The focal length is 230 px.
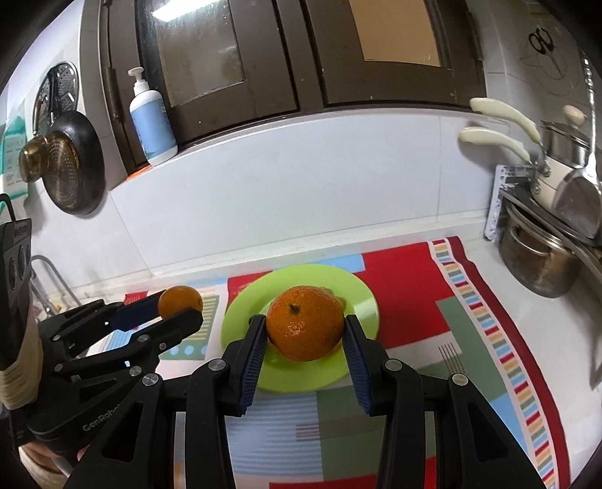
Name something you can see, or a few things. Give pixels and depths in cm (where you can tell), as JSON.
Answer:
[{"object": "green plate", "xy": [361, 297], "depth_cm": 31.5}, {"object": "pan", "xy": [71, 161]}, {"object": "colourful patterned mat", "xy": [470, 338], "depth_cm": 23.4}]

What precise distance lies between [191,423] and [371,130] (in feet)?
1.17

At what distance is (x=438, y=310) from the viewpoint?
0.932 ft

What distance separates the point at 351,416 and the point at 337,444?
0.116 ft

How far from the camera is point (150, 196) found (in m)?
0.33

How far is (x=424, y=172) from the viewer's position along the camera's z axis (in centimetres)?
32.5

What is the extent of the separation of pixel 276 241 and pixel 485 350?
36.4cm

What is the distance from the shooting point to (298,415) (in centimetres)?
21.3

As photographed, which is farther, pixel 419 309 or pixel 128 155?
pixel 128 155

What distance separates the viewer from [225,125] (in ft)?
1.09

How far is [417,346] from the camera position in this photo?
25.2 centimetres

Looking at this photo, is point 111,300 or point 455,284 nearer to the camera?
point 455,284

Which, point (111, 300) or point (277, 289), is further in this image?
point (111, 300)

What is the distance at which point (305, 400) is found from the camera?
0.746 ft

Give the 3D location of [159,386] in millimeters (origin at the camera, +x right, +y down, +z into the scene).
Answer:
(-49, 43, 58)

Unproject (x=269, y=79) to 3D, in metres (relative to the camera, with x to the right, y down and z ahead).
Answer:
(-0.055, -0.289, 0.290)

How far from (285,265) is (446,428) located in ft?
1.20

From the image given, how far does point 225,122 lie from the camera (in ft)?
1.07
